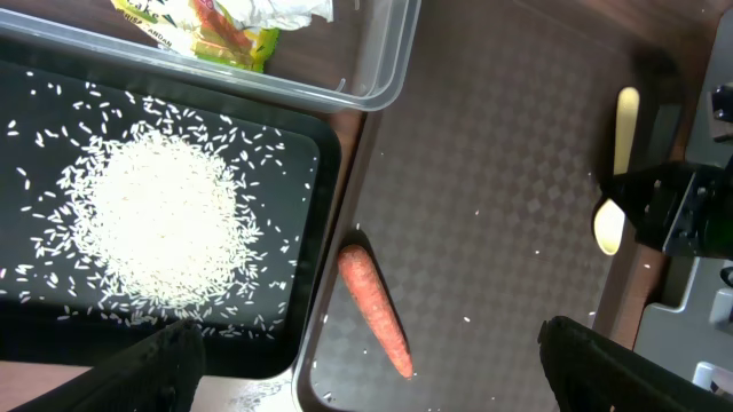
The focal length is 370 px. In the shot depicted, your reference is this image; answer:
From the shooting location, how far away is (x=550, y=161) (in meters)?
0.345

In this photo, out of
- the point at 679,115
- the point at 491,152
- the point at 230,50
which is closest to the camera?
the point at 230,50

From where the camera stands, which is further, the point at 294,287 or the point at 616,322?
the point at 616,322

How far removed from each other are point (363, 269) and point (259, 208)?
92 millimetres

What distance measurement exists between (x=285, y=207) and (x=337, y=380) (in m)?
0.154

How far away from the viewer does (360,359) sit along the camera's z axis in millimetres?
319

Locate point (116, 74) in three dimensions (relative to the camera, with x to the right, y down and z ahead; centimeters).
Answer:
(-16.9, -8.8, 24.6)

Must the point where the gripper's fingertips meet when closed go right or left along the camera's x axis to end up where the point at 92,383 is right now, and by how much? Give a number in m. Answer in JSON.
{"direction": "left", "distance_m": 0.048}

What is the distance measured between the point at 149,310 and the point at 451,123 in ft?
0.918

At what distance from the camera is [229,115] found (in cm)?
27.2

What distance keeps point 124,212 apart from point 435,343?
273 mm

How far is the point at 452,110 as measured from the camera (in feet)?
1.039

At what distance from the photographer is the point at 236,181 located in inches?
11.00

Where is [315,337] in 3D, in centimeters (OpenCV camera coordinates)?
(-4.4, 10.7, 30.6)

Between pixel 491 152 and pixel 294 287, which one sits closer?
pixel 294 287

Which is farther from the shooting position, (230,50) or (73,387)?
(230,50)

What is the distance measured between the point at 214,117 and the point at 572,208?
32.6cm

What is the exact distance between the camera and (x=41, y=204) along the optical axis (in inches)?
9.84

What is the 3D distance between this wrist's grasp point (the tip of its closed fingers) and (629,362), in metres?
0.056

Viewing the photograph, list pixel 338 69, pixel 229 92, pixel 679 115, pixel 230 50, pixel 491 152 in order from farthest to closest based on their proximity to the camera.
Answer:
1. pixel 679 115
2. pixel 491 152
3. pixel 338 69
4. pixel 229 92
5. pixel 230 50

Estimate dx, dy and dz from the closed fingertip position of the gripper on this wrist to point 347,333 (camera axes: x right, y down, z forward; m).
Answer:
(-0.017, 0.073, 0.218)

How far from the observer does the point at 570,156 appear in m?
0.350

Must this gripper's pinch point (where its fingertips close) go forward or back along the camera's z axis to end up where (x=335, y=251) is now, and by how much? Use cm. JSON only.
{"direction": "forward", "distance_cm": 20.4}

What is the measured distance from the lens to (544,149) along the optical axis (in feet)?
1.122

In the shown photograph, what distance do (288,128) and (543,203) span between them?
0.789 ft

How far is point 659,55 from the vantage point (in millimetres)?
362

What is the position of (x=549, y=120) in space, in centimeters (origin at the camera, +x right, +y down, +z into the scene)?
(16.5, -7.9, 34.1)
